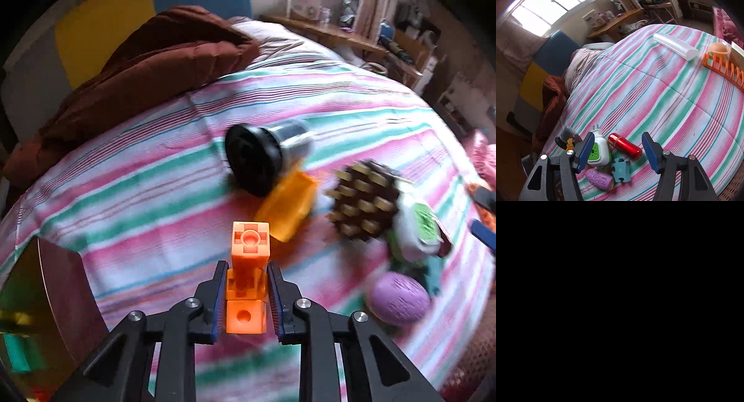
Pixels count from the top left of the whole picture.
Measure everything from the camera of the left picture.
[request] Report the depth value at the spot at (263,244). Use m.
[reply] Estimated at 0.098 m.
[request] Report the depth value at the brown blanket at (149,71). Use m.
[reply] Estimated at 0.157 m.
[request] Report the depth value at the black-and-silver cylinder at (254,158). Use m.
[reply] Estimated at 0.125 m.
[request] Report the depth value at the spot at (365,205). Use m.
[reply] Estimated at 0.111 m.
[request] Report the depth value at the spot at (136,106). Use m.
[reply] Estimated at 0.186 m.
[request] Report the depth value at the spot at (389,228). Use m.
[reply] Estimated at 0.112 m.
